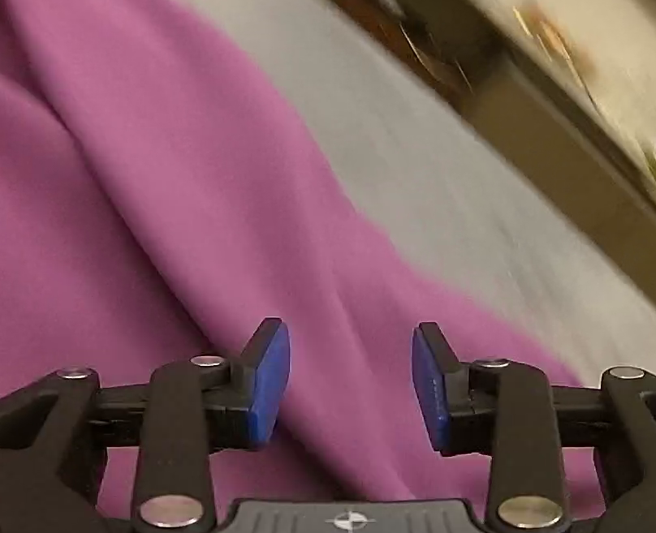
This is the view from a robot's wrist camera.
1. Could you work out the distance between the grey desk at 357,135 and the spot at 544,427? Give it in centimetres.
38.8 cm
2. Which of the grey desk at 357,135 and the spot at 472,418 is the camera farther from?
the grey desk at 357,135
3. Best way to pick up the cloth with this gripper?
Pinch a raised fold and lift slowly
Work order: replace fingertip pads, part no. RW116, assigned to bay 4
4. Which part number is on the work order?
RW116
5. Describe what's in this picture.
An open black gripper with blue fingertips is over a pinkish-purple cloth on a grey surface, with a blurry brown box-like edge at the upper right.
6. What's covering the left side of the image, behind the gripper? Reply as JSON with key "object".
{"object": "pinkish-purple cloth"}
